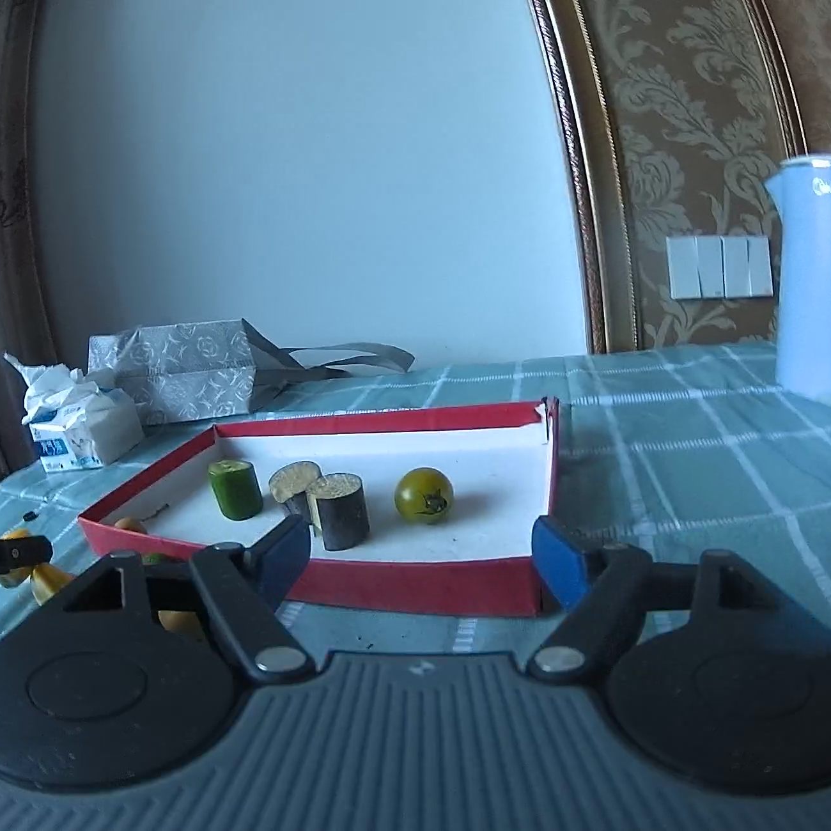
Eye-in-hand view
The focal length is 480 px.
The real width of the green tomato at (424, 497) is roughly thirty-four millimetres.
